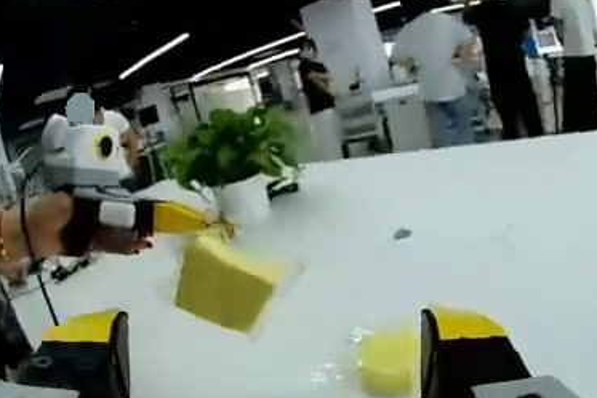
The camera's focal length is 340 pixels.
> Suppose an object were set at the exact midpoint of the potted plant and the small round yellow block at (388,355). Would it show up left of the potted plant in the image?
No.
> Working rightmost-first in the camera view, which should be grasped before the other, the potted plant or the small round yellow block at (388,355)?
The small round yellow block.
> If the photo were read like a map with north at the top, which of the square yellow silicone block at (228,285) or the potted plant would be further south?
The square yellow silicone block.
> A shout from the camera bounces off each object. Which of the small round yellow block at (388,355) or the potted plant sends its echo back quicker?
The small round yellow block.
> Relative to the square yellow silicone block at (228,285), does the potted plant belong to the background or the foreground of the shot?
The background.
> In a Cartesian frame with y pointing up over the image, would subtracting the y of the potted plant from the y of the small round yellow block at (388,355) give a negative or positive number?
Negative.
